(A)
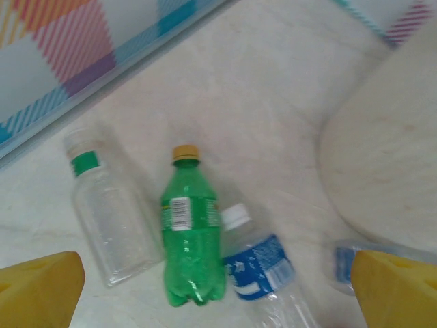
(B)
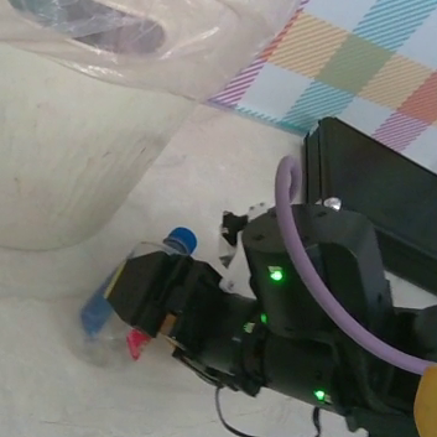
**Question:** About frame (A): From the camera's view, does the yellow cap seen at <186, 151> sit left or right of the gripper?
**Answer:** left

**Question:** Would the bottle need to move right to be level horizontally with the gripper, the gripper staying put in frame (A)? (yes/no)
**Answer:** yes

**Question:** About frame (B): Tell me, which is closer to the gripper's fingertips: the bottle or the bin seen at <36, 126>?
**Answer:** the bin

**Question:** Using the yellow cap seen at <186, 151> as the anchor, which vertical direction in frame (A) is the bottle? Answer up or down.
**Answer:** down

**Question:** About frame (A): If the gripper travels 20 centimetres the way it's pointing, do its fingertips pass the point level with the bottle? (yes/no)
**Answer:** yes

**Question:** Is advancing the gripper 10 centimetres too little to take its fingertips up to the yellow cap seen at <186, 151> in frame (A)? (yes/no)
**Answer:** yes

